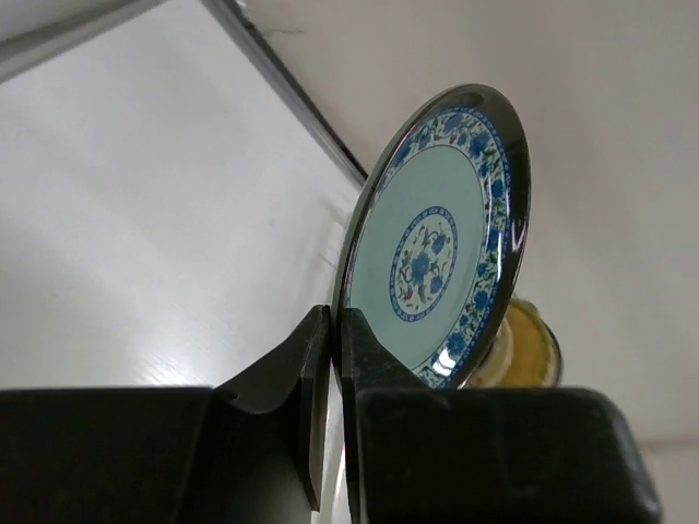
A straight line from the blue-patterned plate at (437, 246) to the spot at pixel (623, 369) would be 0.79 m long.
The blue-patterned plate at (437, 246) has a depth from the camera of 0.16 m.
Comparing the spot at pixel (623, 369) with the spot at pixel (306, 255), the nearer to the camera is the spot at pixel (306, 255).
